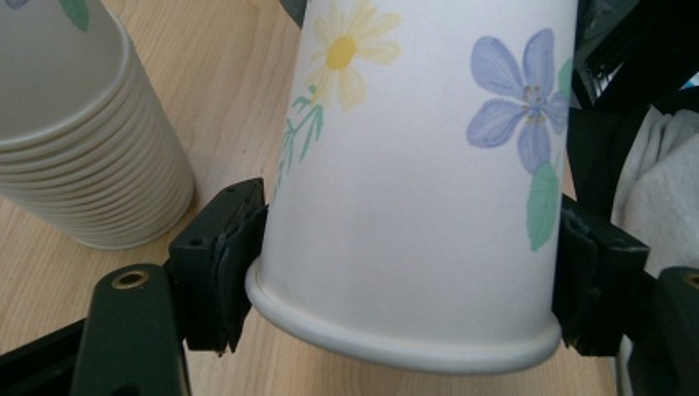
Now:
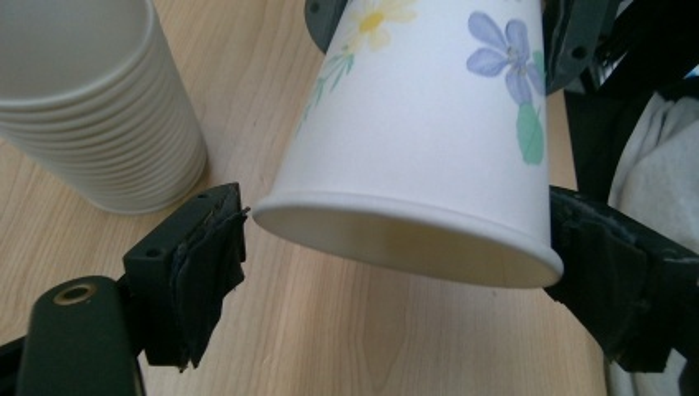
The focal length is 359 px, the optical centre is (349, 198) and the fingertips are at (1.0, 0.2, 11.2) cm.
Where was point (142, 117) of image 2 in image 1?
[123, 151]
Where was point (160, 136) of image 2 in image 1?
[144, 167]
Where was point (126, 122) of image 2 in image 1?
[105, 157]
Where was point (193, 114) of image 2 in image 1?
[179, 144]
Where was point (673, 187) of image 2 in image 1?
[677, 204]
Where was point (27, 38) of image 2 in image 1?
out of view
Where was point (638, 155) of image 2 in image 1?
[639, 171]
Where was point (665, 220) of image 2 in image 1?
[671, 239]
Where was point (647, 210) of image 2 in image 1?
[651, 229]
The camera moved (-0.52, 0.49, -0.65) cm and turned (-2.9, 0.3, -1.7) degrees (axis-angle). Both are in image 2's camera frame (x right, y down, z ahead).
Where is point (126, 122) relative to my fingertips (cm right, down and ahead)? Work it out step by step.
Match in image 1: (105, 157)
Lens distortion: small
Corrected for the turn = (105, 157) rotated by (2.9, -0.3, 1.7) degrees = (102, 131)
Parallax in x = 102 − 126 = -24 px
Pixels from centre = 102 − 349 = -247 px
Depth = (focal length × move right − pixels from centre × move ahead) ÷ parallax = (359 × (-0.52) − (-247) × (-0.65)) ÷ (-24) = (-186.68 − 160.55) ÷ (-24) = -347.23 ÷ (-24) = 14.5 cm
Right of the camera = (x − centre x) × depth ÷ focal length = (126 − 349) × 14.5 ÷ 359 = -9.0 cm
Down from the camera = (y − centre y) × depth ÷ focal length = (122 − 198) × 14.5 ÷ 359 = -3.1 cm
From the fingertips = (right, down, depth) − fingertips = (-9.0, -3.1, 14.5) − (1.0, 0.2, 11.2) = (-10.0, -3.3, 3.3) cm
If I closed now, would that point be between the fingertips? no
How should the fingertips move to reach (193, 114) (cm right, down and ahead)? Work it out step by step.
Match in image 1: (179, 144)
Lens distortion: small
Corrected for the turn = (179, 144) rotated by (2.9, -0.3, 1.7) degrees = (177, 120)
Parallax in x = 177 − 193 = -16 px
Pixels from centre = 177 − 349 = -172 px
Depth = (focal length × move right − pixels from centre × move ahead) ÷ parallax = (359 × (-0.52) − (-172) × (-0.65)) ÷ (-16) = (-186.68 − 111.8) ÷ (-16) = -298.48 ÷ (-16) = 18.7 cm
Right of the camera = (x − centre x) × depth ÷ focal length = (193 − 349) × 18.7 ÷ 359 = -8.1 cm
Down from the camera = (y − centre y) × depth ÷ focal length = (114 − 198) × 18.7 ÷ 359 = -4.4 cm
From the fingertips = (right, down, depth) − fingertips = (-8.1, -4.4, 18.7) − (1.0, 0.2, 11.2) = (-9.1, -4.6, 7.5) cm
If I closed now, would that point be between the fingertips? no
